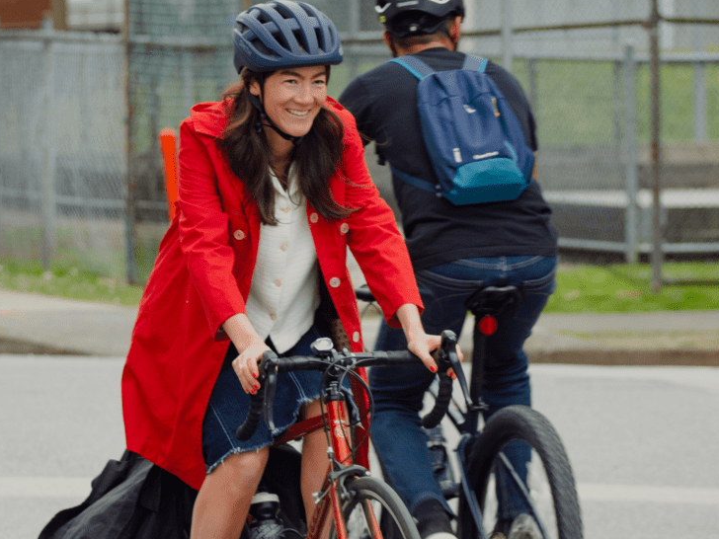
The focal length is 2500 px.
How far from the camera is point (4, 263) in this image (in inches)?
1013

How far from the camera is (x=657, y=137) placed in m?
21.2

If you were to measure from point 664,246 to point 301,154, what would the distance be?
1731 cm

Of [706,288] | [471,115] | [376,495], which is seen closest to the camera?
[376,495]

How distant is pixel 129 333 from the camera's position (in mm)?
17889

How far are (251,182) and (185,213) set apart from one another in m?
0.19

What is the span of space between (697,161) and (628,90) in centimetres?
333

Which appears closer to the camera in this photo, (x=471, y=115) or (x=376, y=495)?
(x=376, y=495)

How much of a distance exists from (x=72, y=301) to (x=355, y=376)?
15.8m

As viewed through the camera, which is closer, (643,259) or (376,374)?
(376,374)

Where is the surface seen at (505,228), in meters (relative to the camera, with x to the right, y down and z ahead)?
(0.41, -0.12, 7.12)

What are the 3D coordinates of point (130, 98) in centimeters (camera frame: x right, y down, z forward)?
(-205, -153, 2237)

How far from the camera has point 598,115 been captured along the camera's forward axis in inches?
1032

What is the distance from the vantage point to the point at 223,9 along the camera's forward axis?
74.2ft

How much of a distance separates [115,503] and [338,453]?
1.11m

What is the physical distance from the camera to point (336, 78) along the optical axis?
25.4 meters

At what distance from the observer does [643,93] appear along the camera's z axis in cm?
4374

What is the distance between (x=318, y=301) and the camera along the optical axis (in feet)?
21.2

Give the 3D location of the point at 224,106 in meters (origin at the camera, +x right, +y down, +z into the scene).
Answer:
(-0.34, -0.41, 6.21)

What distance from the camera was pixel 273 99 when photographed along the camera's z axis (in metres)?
6.01

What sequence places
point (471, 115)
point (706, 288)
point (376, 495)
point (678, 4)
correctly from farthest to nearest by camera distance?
point (678, 4)
point (706, 288)
point (471, 115)
point (376, 495)

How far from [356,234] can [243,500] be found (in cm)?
73

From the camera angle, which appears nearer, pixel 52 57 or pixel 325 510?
pixel 325 510
